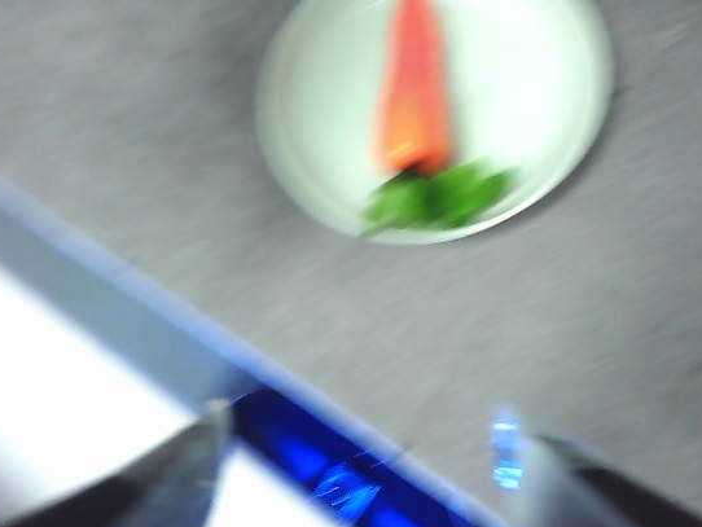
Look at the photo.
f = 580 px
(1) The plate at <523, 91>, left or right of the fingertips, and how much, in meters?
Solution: 0.096m right.
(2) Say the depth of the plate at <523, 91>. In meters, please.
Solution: 0.351m.
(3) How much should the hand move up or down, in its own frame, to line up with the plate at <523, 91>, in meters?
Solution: 0.067m up.
